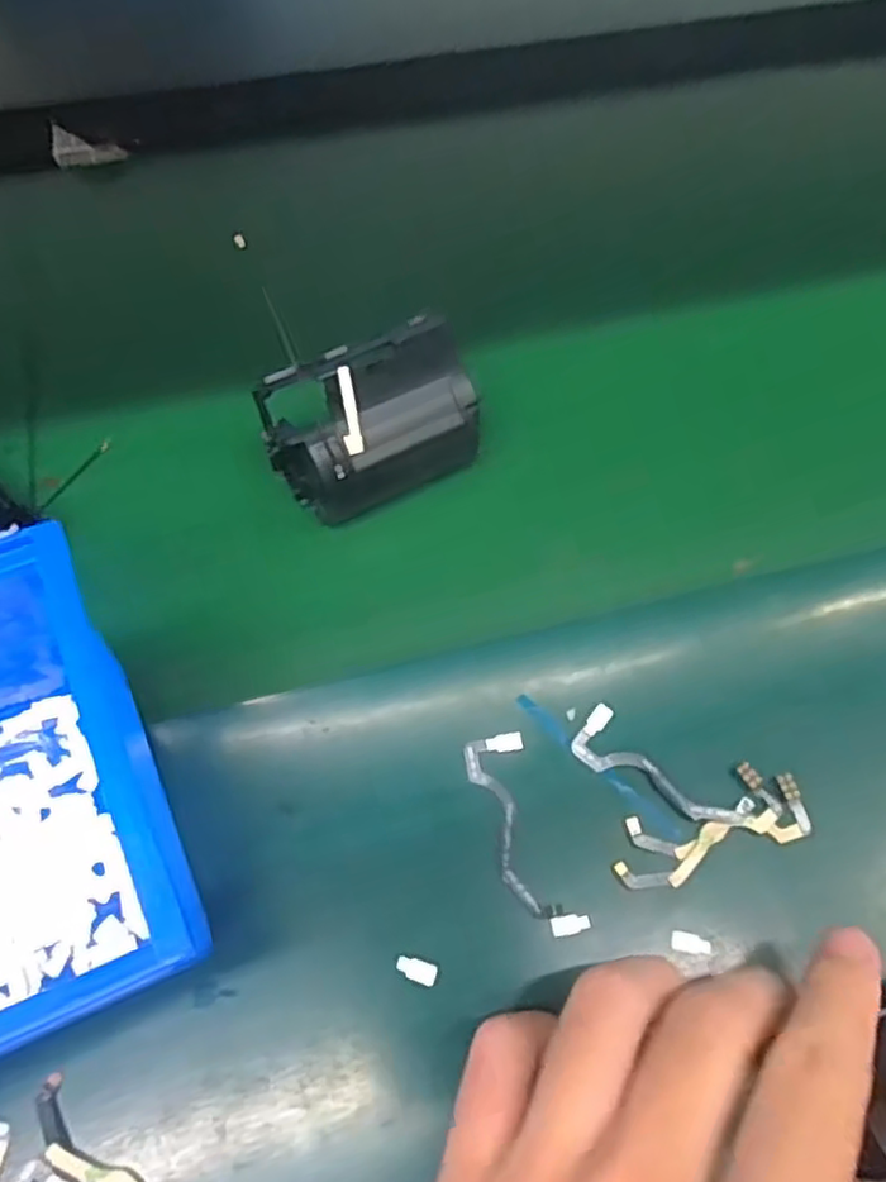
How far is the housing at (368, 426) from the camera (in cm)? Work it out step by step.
Edges: (270, 463), (470, 377)
Physical size ≈ 7.6 cm
Size in the image = √((470 − 270)² + (463 − 377)²) = 218 px
Focal length ≈ 840 px
Depth = focal length × physical size ÷ size in the image = 840 × 7.6 ÷ 218 = 29.3 cm
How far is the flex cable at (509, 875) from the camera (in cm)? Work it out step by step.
Edges: (486, 738), (561, 938)
Physical size ≈ 6.1 cm
Size in the image = √((561 − 486)² + (938 − 738)²) = 214 px
Depth = focal length × physical size ÷ size in the image = 840 × 6.1 ÷ 214 = 23.9 cm
